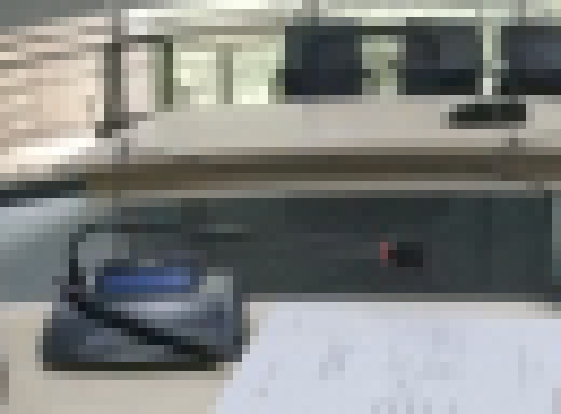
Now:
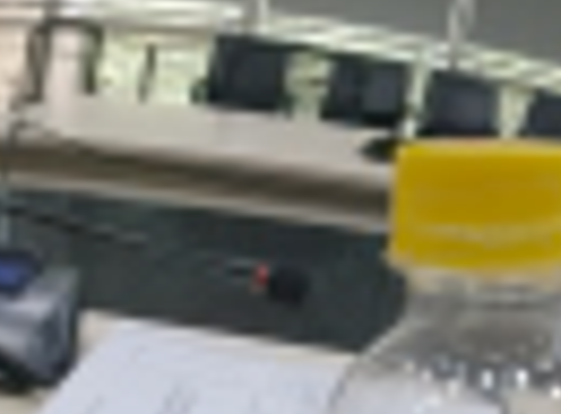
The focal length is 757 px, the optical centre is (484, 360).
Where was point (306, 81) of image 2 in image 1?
[382, 59]
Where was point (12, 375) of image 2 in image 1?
[201, 355]
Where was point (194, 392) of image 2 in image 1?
[347, 344]
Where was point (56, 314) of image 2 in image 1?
[223, 305]
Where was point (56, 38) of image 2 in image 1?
[125, 56]
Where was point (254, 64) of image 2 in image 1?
[329, 50]
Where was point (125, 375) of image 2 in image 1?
[290, 340]
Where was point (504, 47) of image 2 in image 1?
out of view
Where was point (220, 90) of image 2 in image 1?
[299, 78]
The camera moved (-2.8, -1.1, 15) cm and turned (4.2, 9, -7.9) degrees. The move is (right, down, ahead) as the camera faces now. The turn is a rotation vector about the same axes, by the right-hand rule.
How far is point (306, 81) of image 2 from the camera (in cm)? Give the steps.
Match in image 1: (382, 59)
Lens distortion: too large to triangulate
Depth ≈ 453.2 cm
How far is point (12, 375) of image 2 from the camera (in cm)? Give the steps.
Match in image 1: (201, 355)
Lens distortion: too large to triangulate
Depth ≈ 43.2 cm
